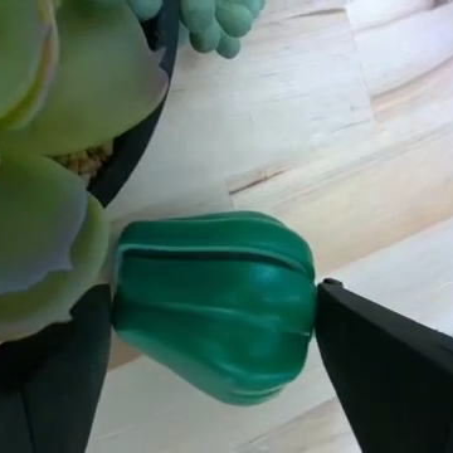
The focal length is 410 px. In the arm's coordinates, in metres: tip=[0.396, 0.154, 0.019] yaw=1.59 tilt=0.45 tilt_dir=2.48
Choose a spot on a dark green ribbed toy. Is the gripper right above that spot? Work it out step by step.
Dark green ribbed toy: pixel (213, 302)
Spot straight below the gripper: (210, 301)
Error right in the picture ≈ -0.004 m
Error up in the picture ≈ 0.002 m
Picture right, in the arm's axes = (cos(yaw), sin(yaw)) = (cos(1.59), sin(1.59)) = (-0.019, 1.000)
Picture up, in the arm's axes = (-sin(yaw), cos(yaw)) = (-1.000, -0.019)
Move = error right × picture right + error up × picture up = -0.004 × (-0.019, 1.000) + 0.002 × (-1.000, -0.019) = (-0.002, -0.004) m
New position = tip + move = (0.396, 0.154) + (-0.002, -0.004) = (0.394, 0.150) m
Length of the move = √((-0.002)² + (-0.004)²) = 0.004 m
Lined up (within 0.02 m)? 0.004 < 0.02, so yes
